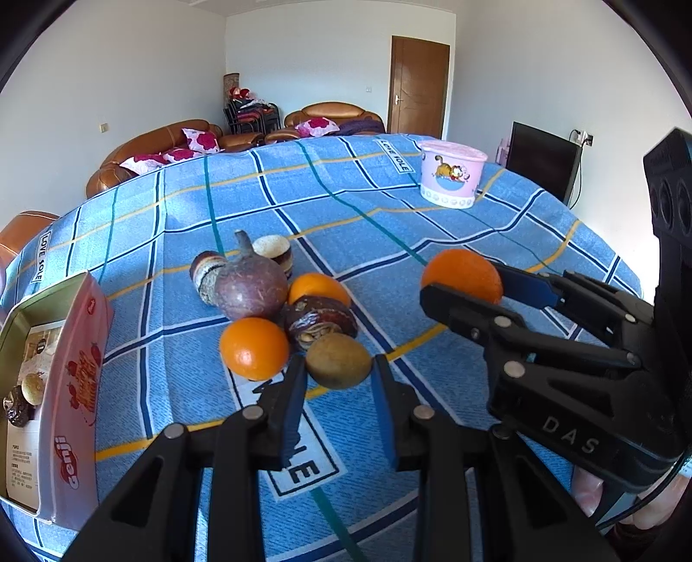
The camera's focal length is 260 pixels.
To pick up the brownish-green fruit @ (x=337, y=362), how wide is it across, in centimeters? 2.6
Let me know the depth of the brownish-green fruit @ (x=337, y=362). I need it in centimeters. 10.9
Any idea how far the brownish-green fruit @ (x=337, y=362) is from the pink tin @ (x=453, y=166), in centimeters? 30.8
